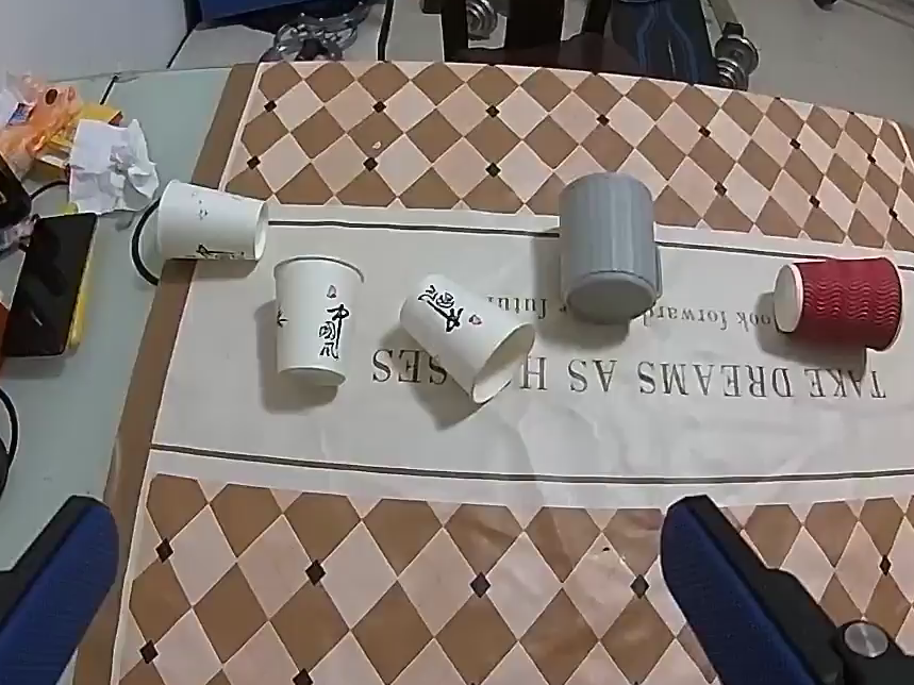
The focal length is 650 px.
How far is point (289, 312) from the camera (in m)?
0.513
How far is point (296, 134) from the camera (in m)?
0.683
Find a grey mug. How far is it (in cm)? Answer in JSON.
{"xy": [609, 247], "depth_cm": 50.0}
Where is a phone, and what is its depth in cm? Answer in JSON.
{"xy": [53, 284], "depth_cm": 58.0}
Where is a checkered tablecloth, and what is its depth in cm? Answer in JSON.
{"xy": [383, 608], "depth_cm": 44.7}
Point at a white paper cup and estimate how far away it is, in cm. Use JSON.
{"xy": [318, 320], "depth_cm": 50.4}
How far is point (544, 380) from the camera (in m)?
0.532
